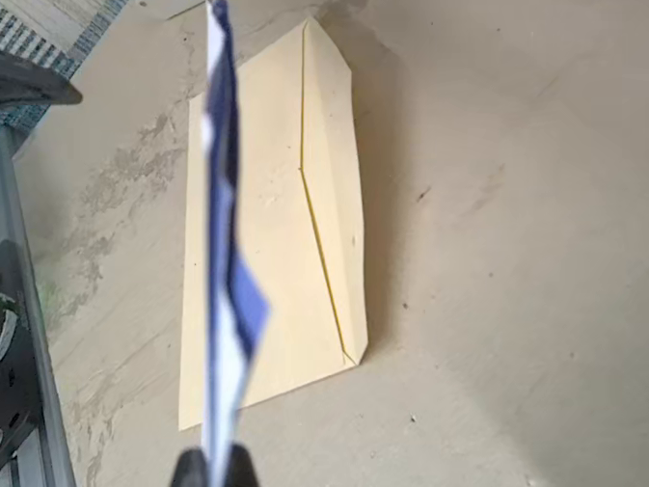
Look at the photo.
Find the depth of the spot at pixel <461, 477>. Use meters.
0.263 meters

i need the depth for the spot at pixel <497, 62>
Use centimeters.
32.0 centimeters

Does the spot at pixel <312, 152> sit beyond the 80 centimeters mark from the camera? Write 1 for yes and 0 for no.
0

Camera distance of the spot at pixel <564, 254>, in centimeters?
26.9 centimeters

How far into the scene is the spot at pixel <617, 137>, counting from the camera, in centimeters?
27.2 centimeters

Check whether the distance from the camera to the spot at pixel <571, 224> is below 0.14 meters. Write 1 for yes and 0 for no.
0

